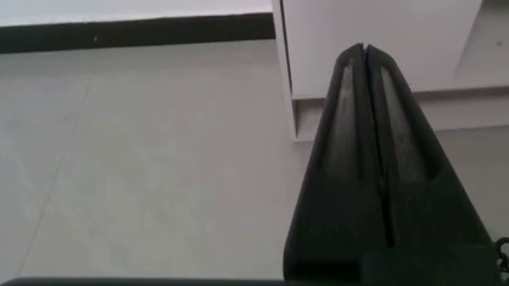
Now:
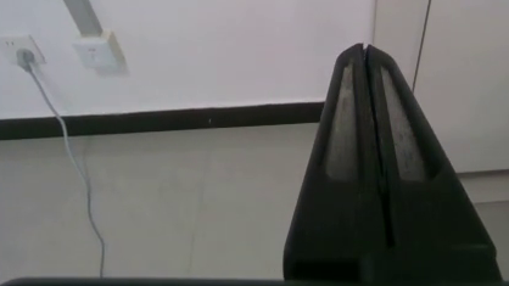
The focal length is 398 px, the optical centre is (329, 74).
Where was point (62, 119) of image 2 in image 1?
out of view
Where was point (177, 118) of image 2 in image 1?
[46, 34]
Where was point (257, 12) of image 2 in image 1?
out of view
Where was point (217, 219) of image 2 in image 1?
[86, 151]
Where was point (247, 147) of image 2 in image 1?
[134, 69]
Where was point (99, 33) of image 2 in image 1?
out of view
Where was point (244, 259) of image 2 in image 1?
[111, 197]
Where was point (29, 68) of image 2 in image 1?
out of view
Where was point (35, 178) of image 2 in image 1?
out of view
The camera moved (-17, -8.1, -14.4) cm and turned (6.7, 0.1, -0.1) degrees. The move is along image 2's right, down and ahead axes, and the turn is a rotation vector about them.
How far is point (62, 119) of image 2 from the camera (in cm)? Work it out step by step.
Match in image 1: out of view, so can't triangulate
Estimated depth ≈ 80.2 cm
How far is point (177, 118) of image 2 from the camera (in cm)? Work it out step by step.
Match in image 1: (46, 34)
Lens distortion: small
With the camera's turn undone = (46, 34) rotated by (-6.7, -0.1, 0.1) degrees = (46, 80)
Disparity in x = 46 - 177 = -131 px
Pixels from centre = 46 - 329 = -283 px
Depth = (focal length × move right - pixels from centre × move ahead) / disparity = (398 × (-17) - (-283) × (-14.4)) / (-131) = (-6766 - 4075.2) / (-131) = -10841.2 / (-131) = 82.8 cm
